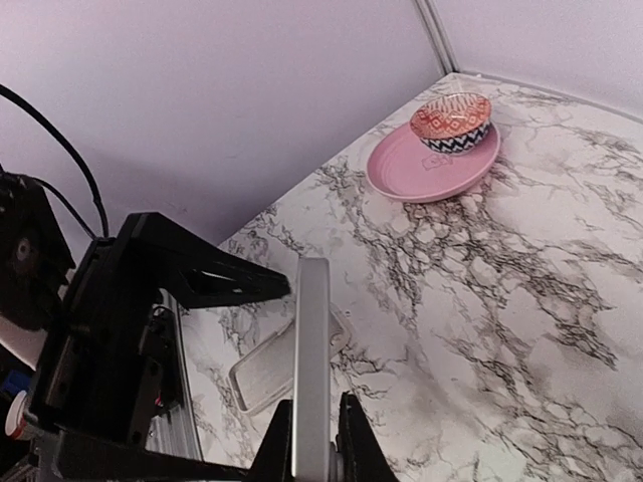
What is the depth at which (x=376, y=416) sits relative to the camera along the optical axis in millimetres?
281

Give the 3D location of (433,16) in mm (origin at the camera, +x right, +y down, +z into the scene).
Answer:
(252, -466, 594)

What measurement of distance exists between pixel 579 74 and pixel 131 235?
0.610 meters

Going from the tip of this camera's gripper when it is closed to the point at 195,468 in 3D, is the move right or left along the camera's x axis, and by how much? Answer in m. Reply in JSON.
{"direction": "left", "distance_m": 0.043}

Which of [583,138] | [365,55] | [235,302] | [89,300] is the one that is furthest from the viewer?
[365,55]

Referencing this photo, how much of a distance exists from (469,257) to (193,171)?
18.77 inches

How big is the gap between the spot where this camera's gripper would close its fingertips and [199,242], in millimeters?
100

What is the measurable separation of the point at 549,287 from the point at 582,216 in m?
0.098

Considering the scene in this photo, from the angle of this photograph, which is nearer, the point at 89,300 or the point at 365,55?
the point at 89,300

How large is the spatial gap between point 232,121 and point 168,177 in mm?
152

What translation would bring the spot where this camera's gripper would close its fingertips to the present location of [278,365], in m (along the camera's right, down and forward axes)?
(-0.040, 0.092, 0.283)

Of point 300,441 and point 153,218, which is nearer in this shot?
point 300,441

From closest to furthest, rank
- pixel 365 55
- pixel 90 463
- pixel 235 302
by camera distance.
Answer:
1. pixel 90 463
2. pixel 235 302
3. pixel 365 55

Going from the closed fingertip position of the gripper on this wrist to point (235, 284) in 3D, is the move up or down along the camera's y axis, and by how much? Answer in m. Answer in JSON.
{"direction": "up", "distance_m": 0.028}

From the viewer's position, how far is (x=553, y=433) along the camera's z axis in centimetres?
19.2

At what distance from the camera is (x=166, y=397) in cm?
41.6

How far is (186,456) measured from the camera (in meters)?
0.344

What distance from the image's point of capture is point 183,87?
1.702ft

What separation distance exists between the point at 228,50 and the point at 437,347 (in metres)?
0.542

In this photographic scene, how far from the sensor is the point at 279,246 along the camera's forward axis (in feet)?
1.724

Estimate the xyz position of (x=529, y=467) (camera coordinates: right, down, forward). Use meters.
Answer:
(0.162, 0.171, 0.184)

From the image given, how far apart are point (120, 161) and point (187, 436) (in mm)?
450

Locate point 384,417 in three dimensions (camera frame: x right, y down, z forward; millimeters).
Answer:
(63, 159, 277)

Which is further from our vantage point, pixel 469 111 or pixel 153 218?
pixel 469 111

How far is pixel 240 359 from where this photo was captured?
40.1 cm

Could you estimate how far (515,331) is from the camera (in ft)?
0.867

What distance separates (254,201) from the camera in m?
0.665
